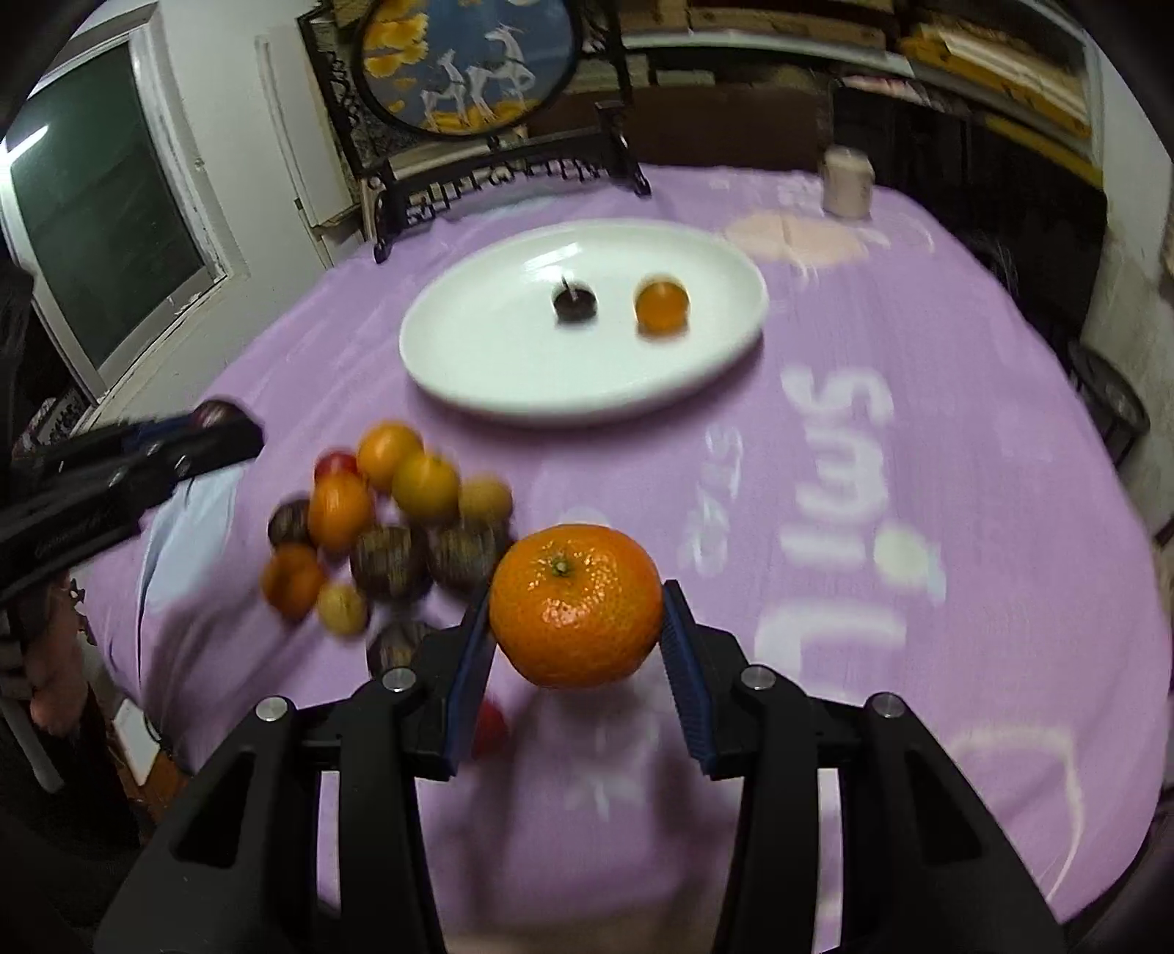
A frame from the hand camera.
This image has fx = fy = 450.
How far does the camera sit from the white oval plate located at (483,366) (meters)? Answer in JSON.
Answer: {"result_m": 0.292}
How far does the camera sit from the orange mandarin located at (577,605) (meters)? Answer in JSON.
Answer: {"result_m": 0.099}
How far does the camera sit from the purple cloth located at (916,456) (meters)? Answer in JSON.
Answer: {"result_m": 0.196}
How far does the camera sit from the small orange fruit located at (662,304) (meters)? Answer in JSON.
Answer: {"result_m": 0.265}
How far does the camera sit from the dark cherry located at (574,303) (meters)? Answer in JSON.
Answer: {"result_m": 0.297}
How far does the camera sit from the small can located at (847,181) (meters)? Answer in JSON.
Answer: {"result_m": 0.380}
